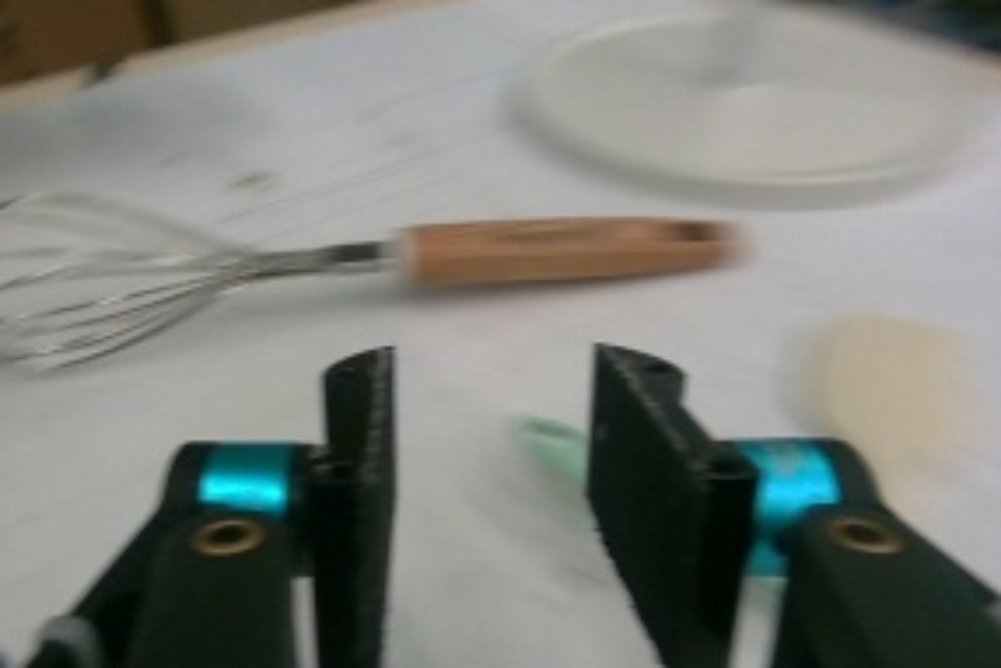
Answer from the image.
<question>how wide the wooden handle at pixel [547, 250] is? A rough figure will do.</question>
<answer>2 cm.</answer>
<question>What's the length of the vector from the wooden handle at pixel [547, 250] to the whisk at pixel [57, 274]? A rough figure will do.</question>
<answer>19 cm.</answer>
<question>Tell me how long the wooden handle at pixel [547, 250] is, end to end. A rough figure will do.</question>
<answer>11 cm.</answer>
